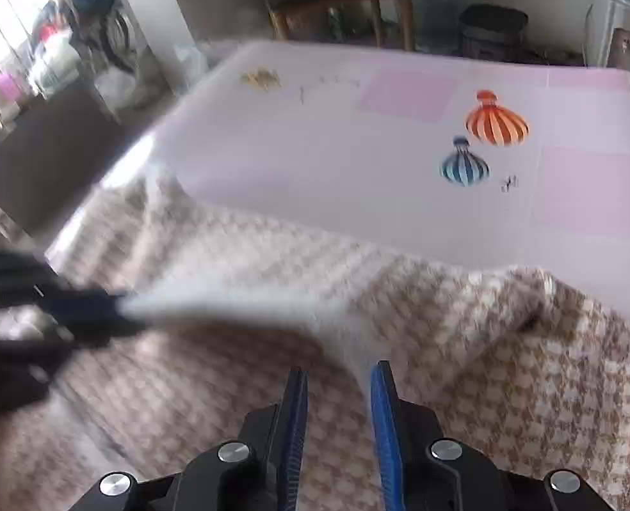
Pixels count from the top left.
| camera range to the surface at (77,186) | 1.32 m |
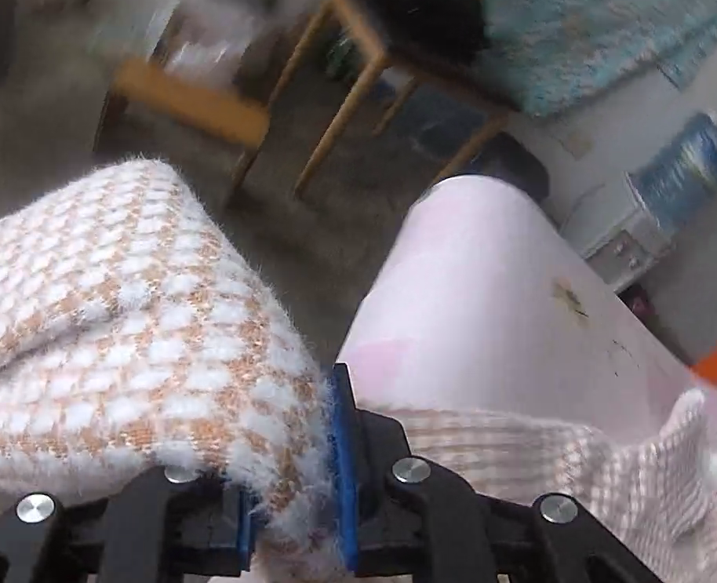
| camera range to the surface at (268,176) | 1.06 m |
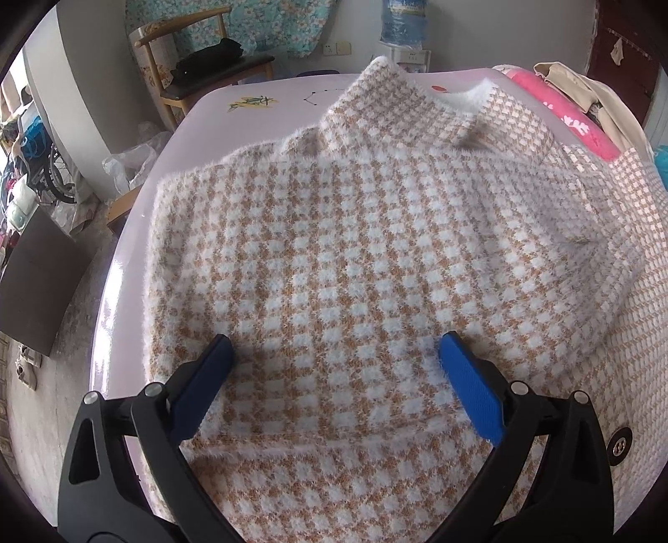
| camera range to the surface at (249,463) | 0.08 m |
